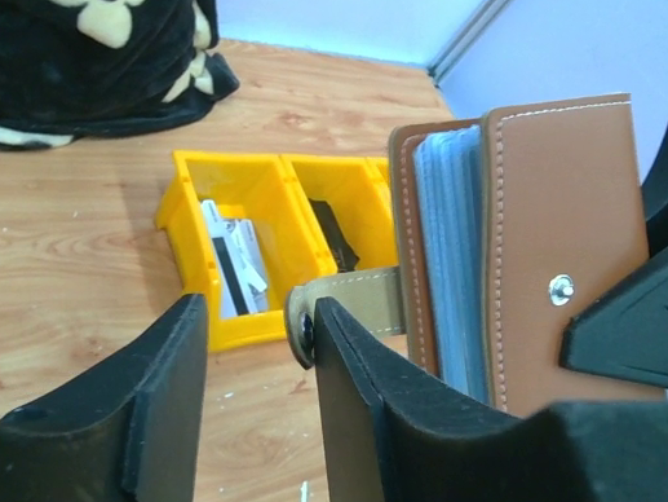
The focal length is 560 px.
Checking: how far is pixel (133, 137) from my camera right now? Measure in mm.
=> The depth is 580 mm.
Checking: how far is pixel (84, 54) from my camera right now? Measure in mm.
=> The depth is 430 mm.
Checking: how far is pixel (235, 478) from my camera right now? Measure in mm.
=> The depth is 449 mm.
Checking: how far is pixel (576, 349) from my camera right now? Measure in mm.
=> The depth is 163 mm.
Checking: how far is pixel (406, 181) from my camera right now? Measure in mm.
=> The depth is 157 mm.
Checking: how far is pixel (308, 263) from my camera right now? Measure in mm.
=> The depth is 525 mm.
